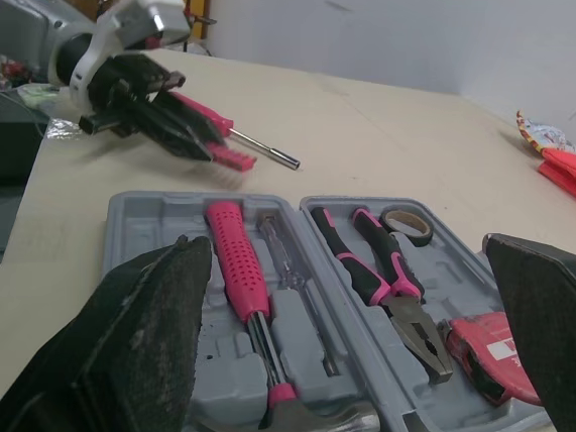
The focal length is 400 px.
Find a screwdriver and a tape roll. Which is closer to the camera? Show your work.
Screwdriver: pixel (267, 153), depth ~ 38.4 cm
Tape roll: pixel (409, 224), depth ~ 32.8 cm
Compare the depths: 32.8 < 38.4
Answer: tape roll
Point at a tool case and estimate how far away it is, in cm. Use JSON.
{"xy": [447, 414], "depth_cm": 18.9}
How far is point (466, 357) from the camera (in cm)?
21.5
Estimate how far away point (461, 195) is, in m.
0.44
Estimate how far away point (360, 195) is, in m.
0.37
